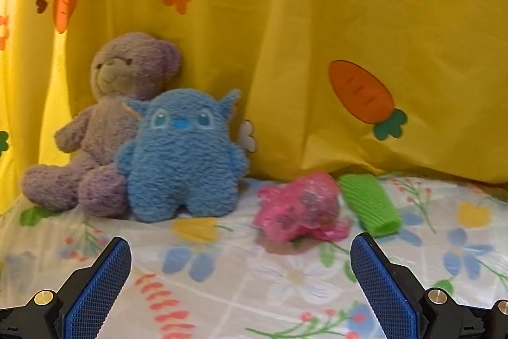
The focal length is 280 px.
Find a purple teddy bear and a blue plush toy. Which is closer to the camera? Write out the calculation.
Purple teddy bear: at (134, 67), depth ≈ 48.2 cm
Blue plush toy: at (181, 158), depth ≈ 39.1 cm
Comparison: 39.1 < 48.2
Closer: blue plush toy
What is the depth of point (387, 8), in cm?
35.3
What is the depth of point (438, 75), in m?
0.34
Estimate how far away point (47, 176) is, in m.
0.41
